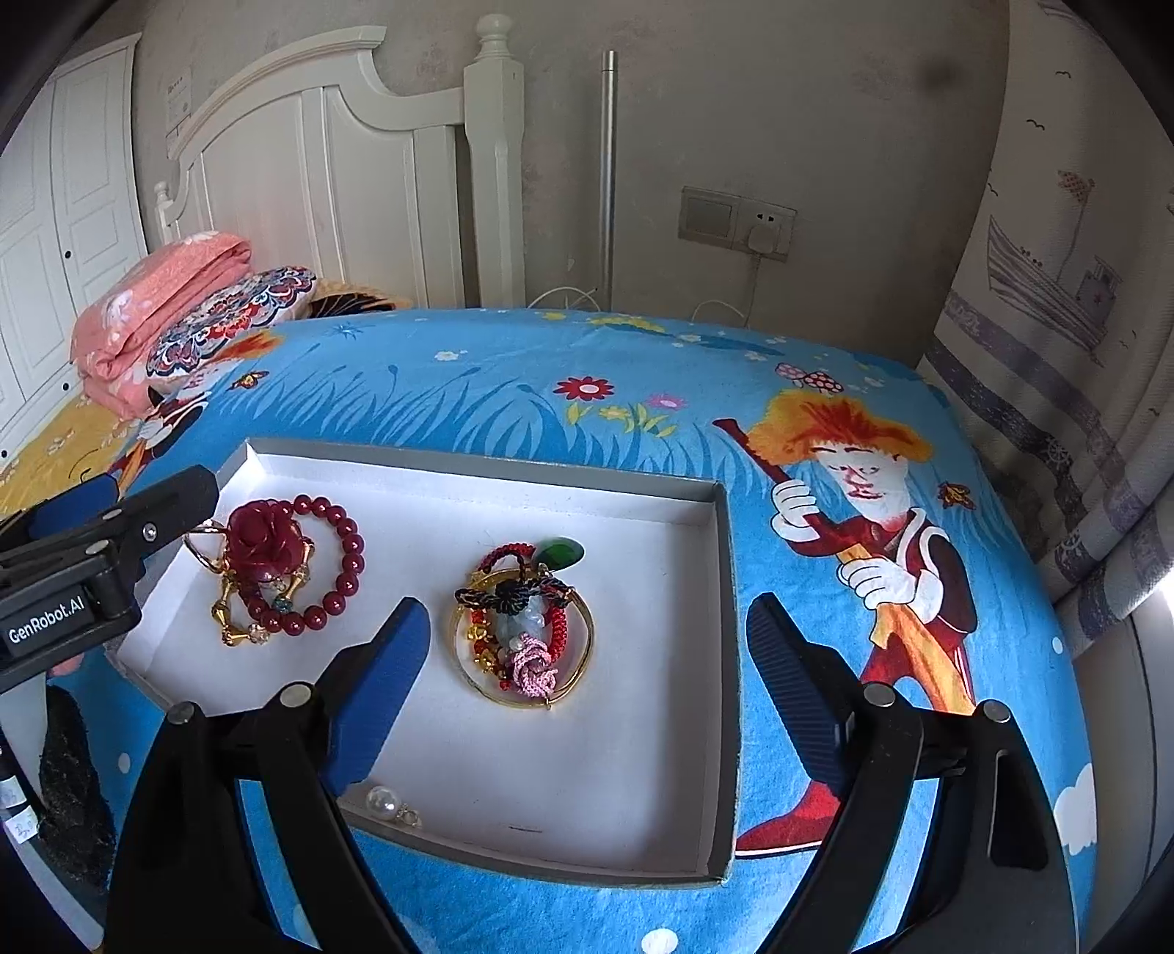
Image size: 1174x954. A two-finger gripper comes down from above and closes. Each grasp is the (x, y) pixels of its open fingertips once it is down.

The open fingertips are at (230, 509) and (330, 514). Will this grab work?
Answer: No

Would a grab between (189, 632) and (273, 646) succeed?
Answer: No

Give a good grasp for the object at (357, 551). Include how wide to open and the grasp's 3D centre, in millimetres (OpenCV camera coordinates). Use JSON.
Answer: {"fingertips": [[222, 551], [329, 569]], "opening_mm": 81, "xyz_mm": [-166, 39, 189]}

